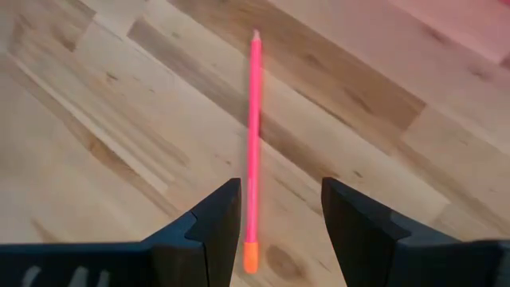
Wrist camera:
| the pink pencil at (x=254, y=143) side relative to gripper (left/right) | Left. |
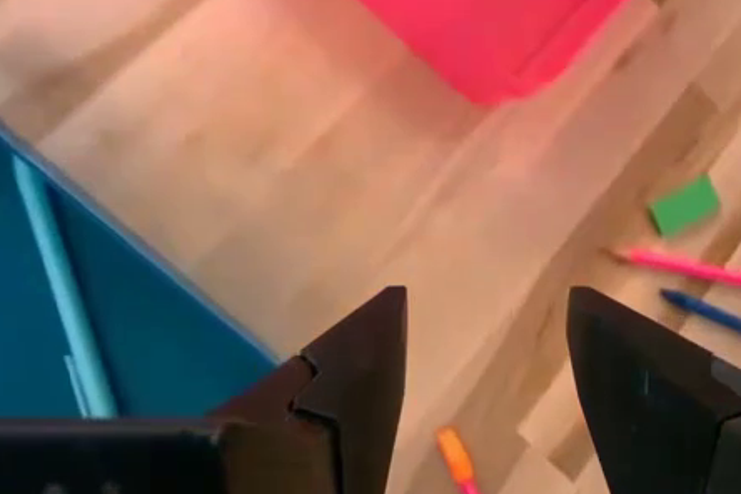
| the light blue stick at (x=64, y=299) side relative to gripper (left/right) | Left. |
